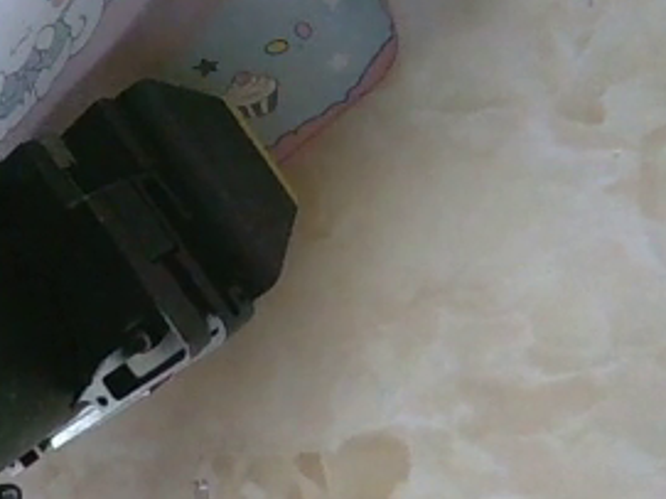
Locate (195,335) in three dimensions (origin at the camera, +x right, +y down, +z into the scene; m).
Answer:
(-0.031, 0.019, 0.214)

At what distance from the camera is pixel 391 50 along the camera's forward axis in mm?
290

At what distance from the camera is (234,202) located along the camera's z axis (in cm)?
23.0

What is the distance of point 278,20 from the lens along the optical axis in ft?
0.86

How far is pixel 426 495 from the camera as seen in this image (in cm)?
23.8

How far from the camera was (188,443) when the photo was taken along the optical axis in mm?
303

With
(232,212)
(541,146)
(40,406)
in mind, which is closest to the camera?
(40,406)

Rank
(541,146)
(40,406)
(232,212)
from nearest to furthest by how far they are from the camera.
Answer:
(40,406)
(232,212)
(541,146)

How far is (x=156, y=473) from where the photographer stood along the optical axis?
0.31 meters

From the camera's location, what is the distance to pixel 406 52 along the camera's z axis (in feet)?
0.95

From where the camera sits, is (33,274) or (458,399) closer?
(33,274)

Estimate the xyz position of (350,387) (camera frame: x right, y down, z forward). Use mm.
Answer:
(5, 38, 265)

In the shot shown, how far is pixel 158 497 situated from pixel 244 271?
4.49 inches

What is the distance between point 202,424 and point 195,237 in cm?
9.5

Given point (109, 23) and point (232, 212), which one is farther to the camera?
point (109, 23)

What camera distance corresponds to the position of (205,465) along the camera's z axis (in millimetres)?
295

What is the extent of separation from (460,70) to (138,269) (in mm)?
113

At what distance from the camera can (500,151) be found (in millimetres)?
256

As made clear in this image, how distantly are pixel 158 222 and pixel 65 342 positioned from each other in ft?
0.12

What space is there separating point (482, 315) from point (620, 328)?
3.6 centimetres

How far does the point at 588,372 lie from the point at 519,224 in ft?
0.14

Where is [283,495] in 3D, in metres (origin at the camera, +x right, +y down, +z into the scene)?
(-0.014, 0.070, 0.269)

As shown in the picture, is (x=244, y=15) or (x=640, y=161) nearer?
(x=640, y=161)
